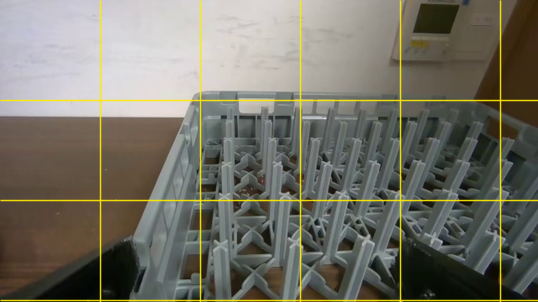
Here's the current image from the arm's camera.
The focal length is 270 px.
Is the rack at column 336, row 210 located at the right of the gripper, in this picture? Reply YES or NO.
YES
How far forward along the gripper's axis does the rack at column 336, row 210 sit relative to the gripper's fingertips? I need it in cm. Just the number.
14.0
